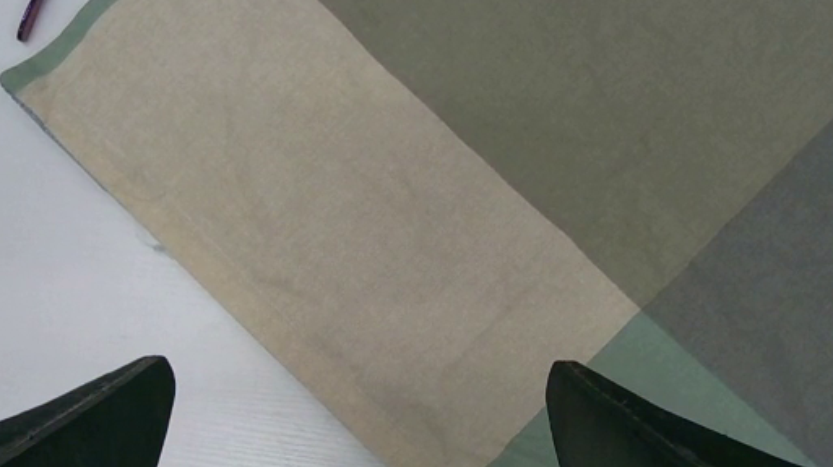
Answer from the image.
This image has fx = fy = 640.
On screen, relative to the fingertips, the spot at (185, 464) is lower.
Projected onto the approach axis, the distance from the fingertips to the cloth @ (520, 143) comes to 19.6 centimeters.
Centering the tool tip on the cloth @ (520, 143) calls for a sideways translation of 7.7 centimeters right.
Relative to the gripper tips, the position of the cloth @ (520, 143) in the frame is higher.
